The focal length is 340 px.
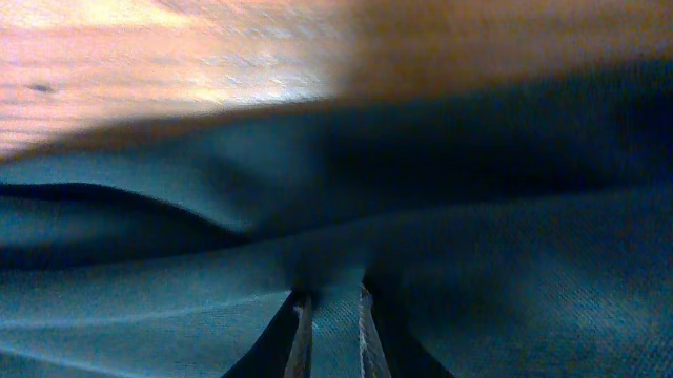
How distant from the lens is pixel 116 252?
0.414 feet

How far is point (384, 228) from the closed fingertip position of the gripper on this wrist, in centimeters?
2.8

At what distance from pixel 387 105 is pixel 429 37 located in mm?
19

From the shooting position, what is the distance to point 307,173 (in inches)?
3.98

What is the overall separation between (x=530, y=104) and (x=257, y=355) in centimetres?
8.2

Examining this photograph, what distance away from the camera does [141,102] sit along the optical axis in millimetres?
103

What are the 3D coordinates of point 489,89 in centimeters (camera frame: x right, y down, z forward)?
(3.8, -2.4, 8.2)

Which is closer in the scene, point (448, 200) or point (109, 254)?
point (448, 200)

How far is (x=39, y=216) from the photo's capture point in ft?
0.42

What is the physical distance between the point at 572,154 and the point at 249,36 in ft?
0.29

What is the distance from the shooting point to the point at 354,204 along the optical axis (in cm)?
10.2

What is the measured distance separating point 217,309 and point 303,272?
0.119 feet

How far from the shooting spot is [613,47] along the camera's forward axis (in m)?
0.07

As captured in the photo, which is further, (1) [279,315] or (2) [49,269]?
(2) [49,269]

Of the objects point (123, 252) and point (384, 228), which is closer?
point (384, 228)

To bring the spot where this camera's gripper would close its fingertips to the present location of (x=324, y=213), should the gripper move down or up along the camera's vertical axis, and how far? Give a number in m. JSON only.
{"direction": "up", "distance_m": 0.027}

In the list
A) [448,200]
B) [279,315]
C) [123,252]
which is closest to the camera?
[279,315]

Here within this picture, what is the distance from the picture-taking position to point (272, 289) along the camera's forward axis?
0.372ft

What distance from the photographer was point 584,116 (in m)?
0.08

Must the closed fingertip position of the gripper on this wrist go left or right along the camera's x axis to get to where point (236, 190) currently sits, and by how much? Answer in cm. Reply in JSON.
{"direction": "left", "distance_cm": 3.1}

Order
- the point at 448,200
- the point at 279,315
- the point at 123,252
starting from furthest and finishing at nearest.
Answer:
the point at 123,252 > the point at 448,200 > the point at 279,315

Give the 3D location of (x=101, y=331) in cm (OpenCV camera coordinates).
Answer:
(-9.0, 5.6, 13.1)

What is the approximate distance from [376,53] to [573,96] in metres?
0.05

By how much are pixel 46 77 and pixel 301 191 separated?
87 mm

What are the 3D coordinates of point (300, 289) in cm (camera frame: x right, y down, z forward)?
(-1.1, 3.3, 11.2)

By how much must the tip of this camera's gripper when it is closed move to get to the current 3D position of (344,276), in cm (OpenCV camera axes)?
(0.4, -0.7, 1.3)

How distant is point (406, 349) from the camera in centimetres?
6.3
